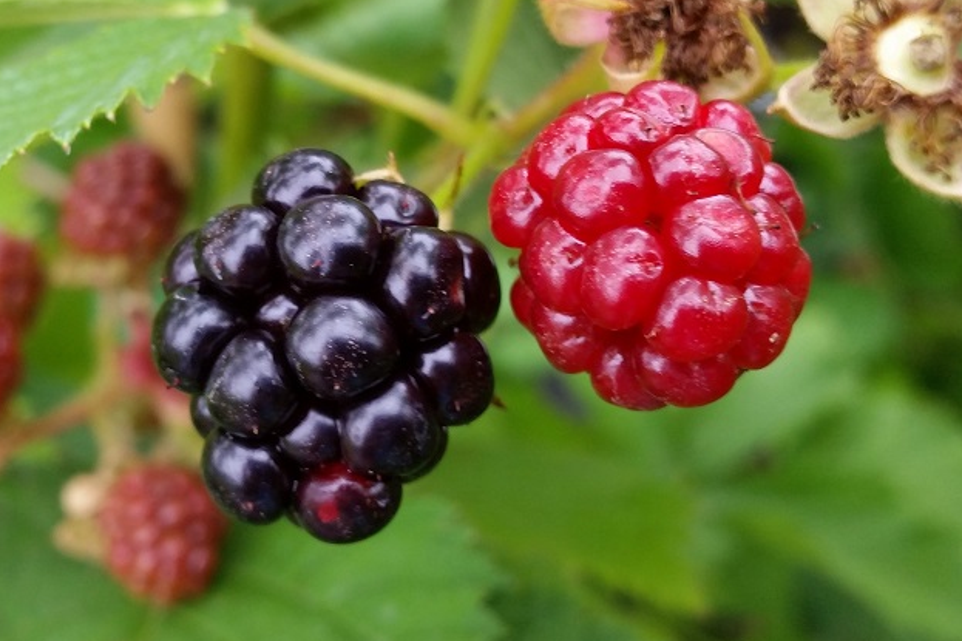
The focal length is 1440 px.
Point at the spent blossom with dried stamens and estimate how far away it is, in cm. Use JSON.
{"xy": [910, 62], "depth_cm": 9.5}
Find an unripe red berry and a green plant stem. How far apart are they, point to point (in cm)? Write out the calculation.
Unripe red berry: at (653, 244), depth ≈ 8.6 cm
Green plant stem: at (362, 85), depth ≈ 11.4 cm
Difference across the image ≈ 2.0 cm
Depth difference = 11.4 − 8.6 = 2.8 cm
Total distance = √(difference across the image² + depth difference²) = √(2.0² + 2.8²) = 3.4 cm
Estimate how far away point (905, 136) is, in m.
0.097
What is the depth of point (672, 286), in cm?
8.5
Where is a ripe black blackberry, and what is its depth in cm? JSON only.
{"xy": [328, 345], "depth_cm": 8.7}
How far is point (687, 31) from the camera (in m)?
0.097
